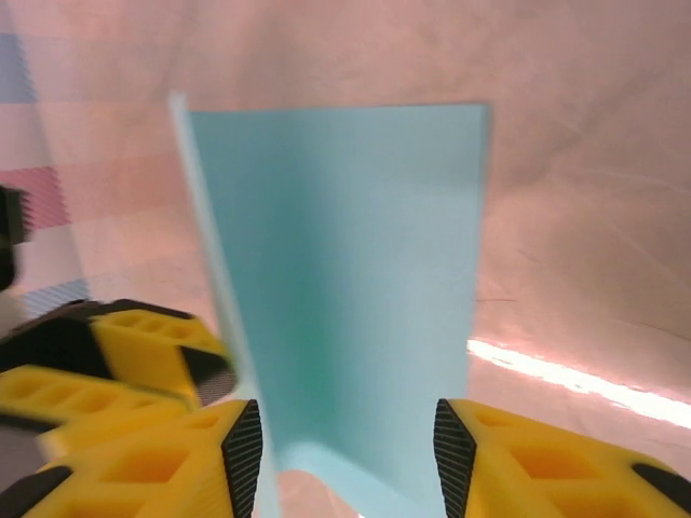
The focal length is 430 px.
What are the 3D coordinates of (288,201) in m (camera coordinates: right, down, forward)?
(-0.022, -0.026, 0.184)

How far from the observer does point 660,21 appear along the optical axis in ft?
0.261

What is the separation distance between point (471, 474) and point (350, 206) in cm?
10.5

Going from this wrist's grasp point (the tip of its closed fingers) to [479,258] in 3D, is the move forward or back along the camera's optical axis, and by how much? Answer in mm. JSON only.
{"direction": "forward", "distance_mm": 29}

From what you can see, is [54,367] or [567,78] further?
[54,367]

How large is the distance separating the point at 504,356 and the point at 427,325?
28 millimetres

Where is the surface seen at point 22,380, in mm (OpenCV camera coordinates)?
(-103, 39, 136)

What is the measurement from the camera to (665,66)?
81 millimetres

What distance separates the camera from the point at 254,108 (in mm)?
185

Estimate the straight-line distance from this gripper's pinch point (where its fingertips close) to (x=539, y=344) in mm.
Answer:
58

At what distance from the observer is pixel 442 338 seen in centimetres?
14.0

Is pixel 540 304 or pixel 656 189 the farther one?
pixel 540 304

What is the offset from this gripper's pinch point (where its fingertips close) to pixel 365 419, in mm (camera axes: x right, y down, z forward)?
(9, 34, 92)

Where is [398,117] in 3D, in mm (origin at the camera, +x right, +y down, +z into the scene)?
(18, -44, 129)

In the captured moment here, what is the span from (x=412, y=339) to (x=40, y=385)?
12.4 cm

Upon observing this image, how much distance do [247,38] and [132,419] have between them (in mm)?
150

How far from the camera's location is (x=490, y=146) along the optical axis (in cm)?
11.0

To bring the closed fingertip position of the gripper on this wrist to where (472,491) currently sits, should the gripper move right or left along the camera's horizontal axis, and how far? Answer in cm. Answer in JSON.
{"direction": "right", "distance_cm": 2.0}

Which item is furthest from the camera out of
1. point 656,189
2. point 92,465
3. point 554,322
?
point 554,322

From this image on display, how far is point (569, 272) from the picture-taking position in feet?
0.341

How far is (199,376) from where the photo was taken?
166 millimetres

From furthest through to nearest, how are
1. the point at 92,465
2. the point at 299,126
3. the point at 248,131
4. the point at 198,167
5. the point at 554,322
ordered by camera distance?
1. the point at 198,167
2. the point at 248,131
3. the point at 299,126
4. the point at 554,322
5. the point at 92,465

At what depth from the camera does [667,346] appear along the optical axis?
0.093m

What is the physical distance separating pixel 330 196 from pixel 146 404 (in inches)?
3.75

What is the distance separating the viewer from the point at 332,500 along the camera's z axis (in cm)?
22.8

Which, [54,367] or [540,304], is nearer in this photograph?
[540,304]
